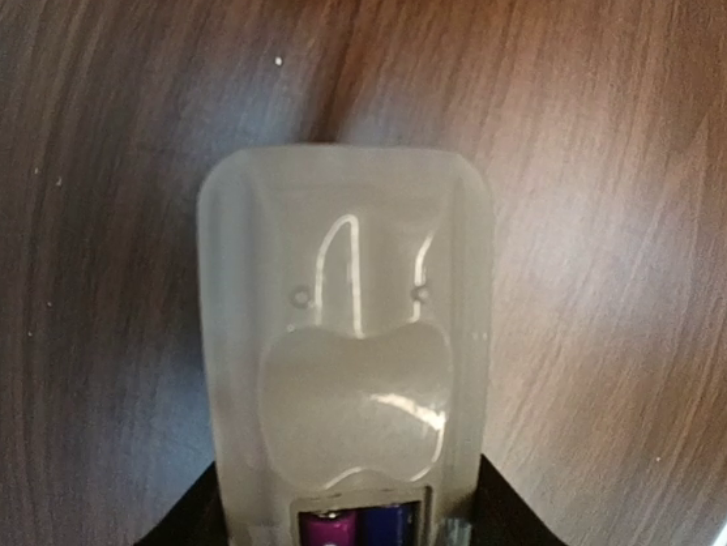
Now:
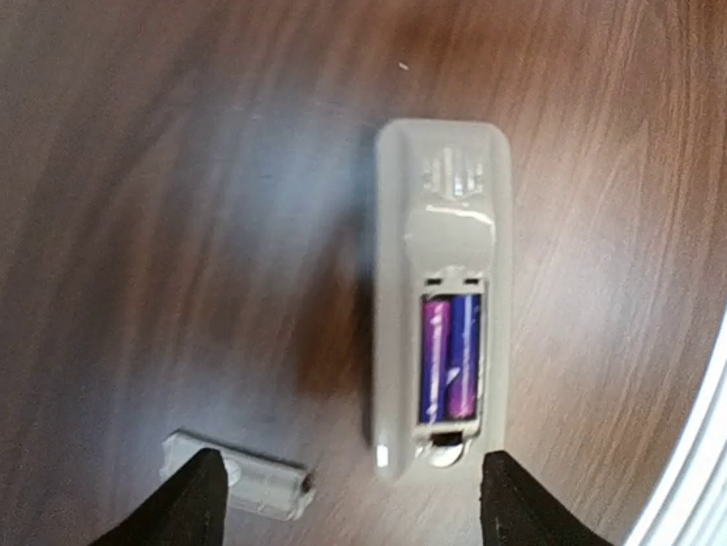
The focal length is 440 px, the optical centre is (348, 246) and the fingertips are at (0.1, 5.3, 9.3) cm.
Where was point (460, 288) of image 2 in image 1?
[376, 499]
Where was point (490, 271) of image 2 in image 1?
[435, 466]
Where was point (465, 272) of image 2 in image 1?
[385, 479]
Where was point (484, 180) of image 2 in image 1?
[434, 291]
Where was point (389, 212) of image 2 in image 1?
[225, 377]
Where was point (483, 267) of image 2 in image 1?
[422, 468]
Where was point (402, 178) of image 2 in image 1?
[249, 304]
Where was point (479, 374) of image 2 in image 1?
out of view
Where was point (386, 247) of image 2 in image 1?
[226, 436]
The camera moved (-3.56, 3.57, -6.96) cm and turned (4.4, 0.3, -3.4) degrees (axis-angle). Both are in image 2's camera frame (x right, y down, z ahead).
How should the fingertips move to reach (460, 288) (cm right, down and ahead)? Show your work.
In image 1: (376, 499)
Lens distortion: significant, but it mostly cancels in the depth
With the camera's turn undone = (376, 499) rotated by (-4.4, -0.3, 3.4) degrees = (358, 547)
Shift in y = 547 - 288 = 259 px
Pixels from centre = 547 - 246 = 301 px
Depth = (focal length × move down - pixels from centre × move ahead) / shift = (440 × 3.57 - 301 × (-6.96)) / 259 = (1570.8 - (-2094.96)) / 259 = 3665.76 / 259 = 14.2 cm
Right of the camera = (x - centre x) × depth / focal length = (460 - 348) × 14.2 / 440 = 3.6 cm
Down from the camera = (y - centre y) × depth / focal length = (288 - 246) × 14.2 / 440 = 1.4 cm
Offset = (right, down, depth) - fingertips = (3.6, 1.4, 14.2) - (0.1, 5.3, 9.3) = (3.5, -3.9, 4.9) cm
Is that point where the fingertips would close? no
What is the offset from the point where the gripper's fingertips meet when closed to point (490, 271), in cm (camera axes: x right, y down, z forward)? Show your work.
In image 1: (435, 466)
Lens distortion: significant, but it mostly cancels in the depth
With the camera's turn undone = (435, 466) rotated by (-4.4, -0.3, 3.4) degrees = (422, 515)
Shift in y = 515 - 271 = 244 px
Pixels from centre = 515 - 246 = 269 px
Depth = (focal length × move down - pixels from centre × move ahead) / shift = (440 × 3.57 - 269 × (-6.96)) / 244 = (1570.8 - (-1872.24)) / 244 = 3443.04 / 244 = 14.1 cm
Right of the camera = (x - centre x) × depth / focal length = (490 - 348) × 14.1 / 440 = 4.6 cm
Down from the camera = (y - centre y) × depth / focal length = (271 - 246) × 14.1 / 440 = 0.8 cm
Offset = (right, down, depth) - fingertips = (4.6, 0.8, 14.1) - (0.1, 5.3, 9.3) = (4.5, -4.5, 4.8) cm
Is that point where the fingertips would close? no
